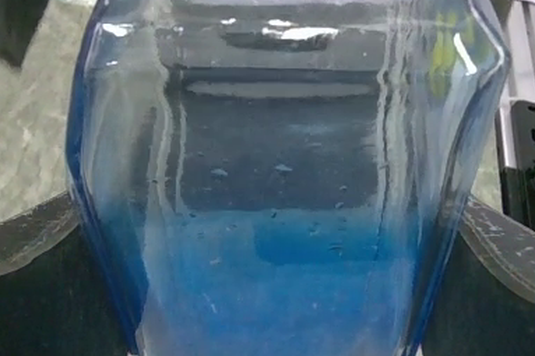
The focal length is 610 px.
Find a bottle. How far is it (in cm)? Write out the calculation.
Pixel: (291, 66)
Endpoints: (73, 90), (500, 90)
Span in the image = 500 - 73 = 427 px
Actual span: about 5.9 cm
Distance from the camera = focal length * actual span / span in the image = 610 * 5.9 / 427 = 8.4 cm
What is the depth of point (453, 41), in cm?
8.0
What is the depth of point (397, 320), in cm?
10.6
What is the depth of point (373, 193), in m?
0.09
